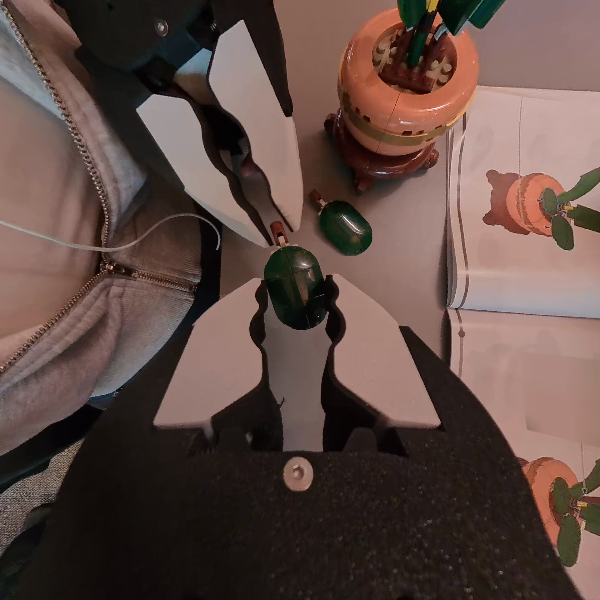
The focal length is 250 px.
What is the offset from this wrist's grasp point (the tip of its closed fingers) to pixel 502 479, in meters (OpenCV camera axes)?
(0.043, 0.048, -0.091)

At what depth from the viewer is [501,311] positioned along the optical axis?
19.6cm

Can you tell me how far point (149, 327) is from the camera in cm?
24.4

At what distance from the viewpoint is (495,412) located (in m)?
0.189

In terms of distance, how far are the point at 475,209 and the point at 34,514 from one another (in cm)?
140.7

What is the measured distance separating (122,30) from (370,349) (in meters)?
0.170

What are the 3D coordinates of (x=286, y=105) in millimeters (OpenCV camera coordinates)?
(-6, -92, 120)

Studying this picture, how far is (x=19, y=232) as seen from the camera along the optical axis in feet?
0.441

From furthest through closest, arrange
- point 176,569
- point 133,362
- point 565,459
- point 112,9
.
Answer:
point 133,362
point 565,459
point 112,9
point 176,569

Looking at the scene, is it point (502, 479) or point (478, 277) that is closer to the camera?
point (502, 479)

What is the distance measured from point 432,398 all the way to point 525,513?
2.5 centimetres

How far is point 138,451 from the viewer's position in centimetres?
5.6

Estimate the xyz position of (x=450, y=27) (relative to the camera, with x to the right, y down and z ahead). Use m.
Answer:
(0.076, -0.138, 0.127)

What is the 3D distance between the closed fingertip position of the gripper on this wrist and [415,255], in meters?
0.117

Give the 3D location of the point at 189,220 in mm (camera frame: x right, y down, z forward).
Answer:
(-111, -81, 254)

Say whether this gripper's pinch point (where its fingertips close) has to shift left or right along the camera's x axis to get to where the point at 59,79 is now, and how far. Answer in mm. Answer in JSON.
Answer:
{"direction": "left", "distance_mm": 111}

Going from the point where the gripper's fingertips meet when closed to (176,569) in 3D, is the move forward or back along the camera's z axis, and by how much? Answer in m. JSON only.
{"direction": "back", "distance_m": 0.105}

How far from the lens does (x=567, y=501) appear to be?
0.594 feet

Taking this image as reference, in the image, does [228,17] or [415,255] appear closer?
[228,17]

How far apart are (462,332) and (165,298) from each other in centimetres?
26.0

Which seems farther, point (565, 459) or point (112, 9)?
point (565, 459)

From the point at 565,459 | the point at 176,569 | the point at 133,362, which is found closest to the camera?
the point at 176,569

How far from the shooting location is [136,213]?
0.208m

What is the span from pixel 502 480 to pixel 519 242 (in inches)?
8.26

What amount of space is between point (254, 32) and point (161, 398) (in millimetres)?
151

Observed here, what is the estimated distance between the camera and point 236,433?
59mm

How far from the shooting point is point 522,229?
20.0cm
